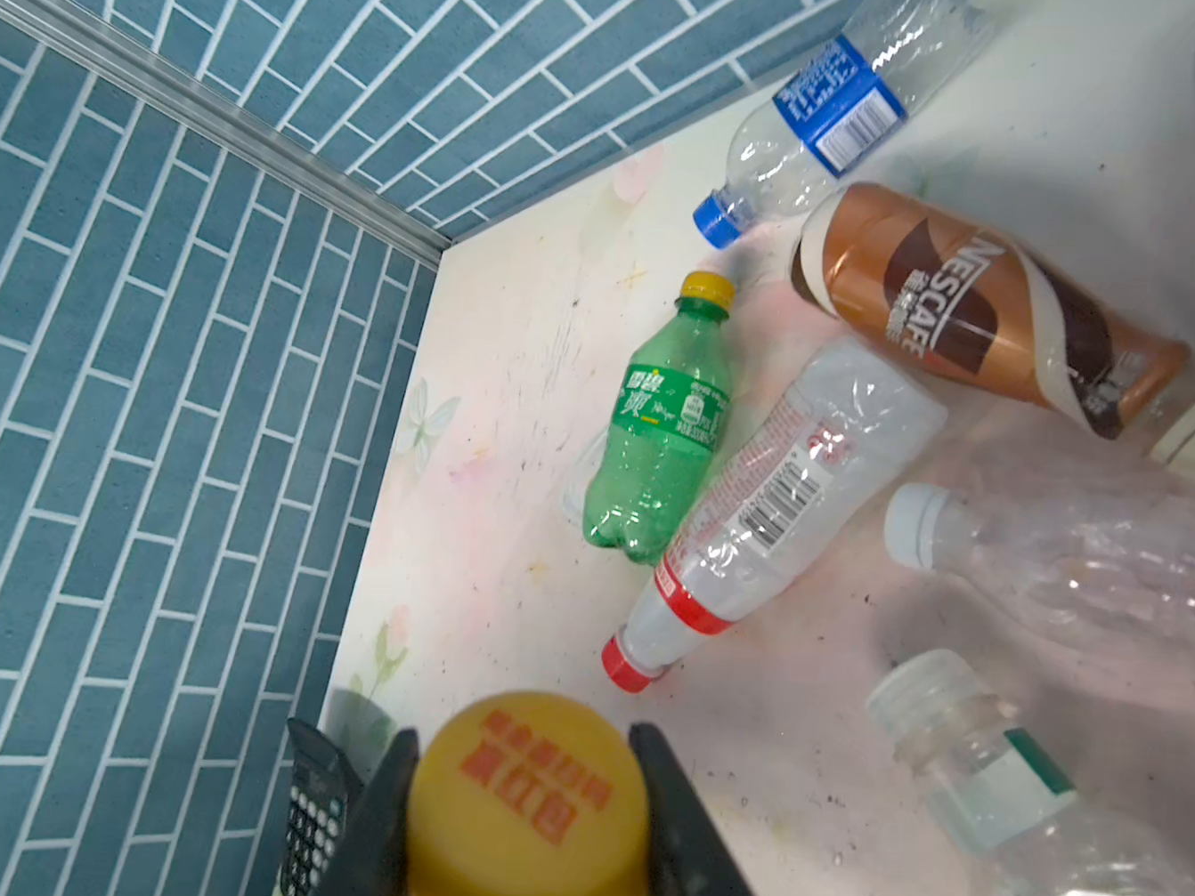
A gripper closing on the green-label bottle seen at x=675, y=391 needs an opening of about 6 centimeters.
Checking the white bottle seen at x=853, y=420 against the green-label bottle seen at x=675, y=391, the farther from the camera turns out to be the green-label bottle.
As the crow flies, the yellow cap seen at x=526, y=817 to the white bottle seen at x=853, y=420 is 19 centimeters.
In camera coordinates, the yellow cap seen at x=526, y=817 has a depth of 7 centimeters.
